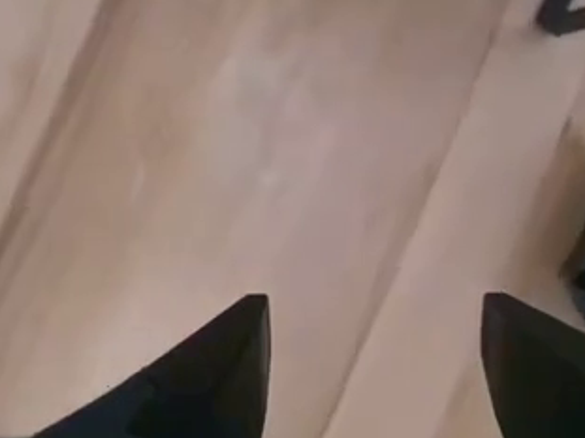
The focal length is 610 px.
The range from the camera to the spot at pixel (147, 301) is 9 inches.
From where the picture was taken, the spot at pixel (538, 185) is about 10 inches away.
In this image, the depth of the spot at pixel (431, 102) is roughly 9 inches.
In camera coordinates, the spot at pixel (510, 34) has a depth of 10 inches.
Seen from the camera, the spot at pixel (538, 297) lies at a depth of 10 inches.
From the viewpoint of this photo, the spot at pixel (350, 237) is 9 inches away.
